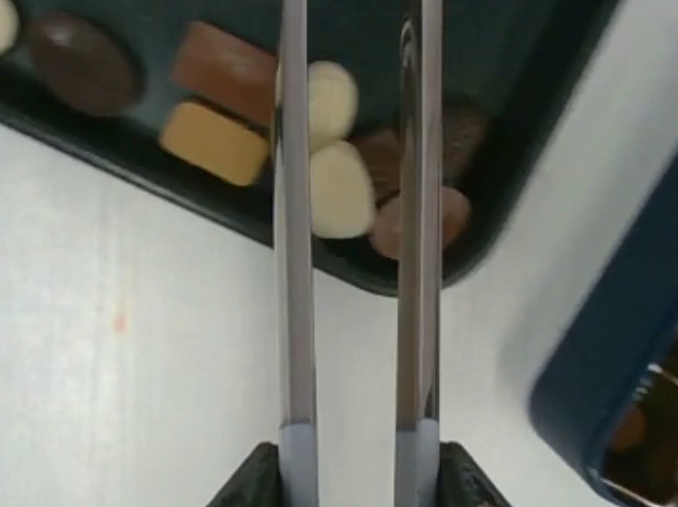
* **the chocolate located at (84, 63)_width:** 2.5 cm
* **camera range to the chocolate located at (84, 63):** 25.4 cm
